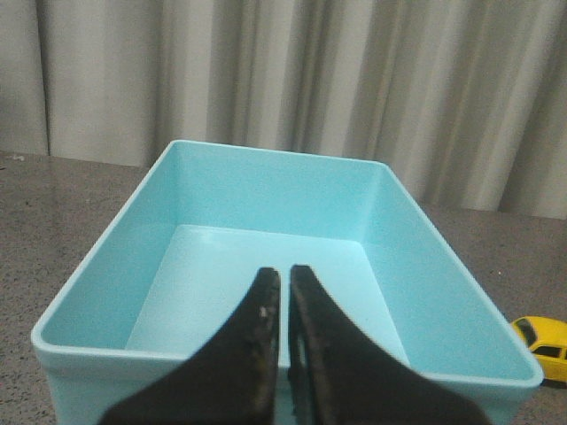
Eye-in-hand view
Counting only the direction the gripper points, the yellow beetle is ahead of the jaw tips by 18.9 centimetres.
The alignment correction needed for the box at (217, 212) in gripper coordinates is 7.1 centimetres to the left and 12.4 centimetres down.
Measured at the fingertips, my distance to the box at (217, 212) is 39.4 centimetres.
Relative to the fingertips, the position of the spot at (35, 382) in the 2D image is lower.
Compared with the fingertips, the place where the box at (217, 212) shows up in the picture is higher.
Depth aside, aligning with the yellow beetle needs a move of 21.0 centimetres to the right and 15.5 centimetres down.
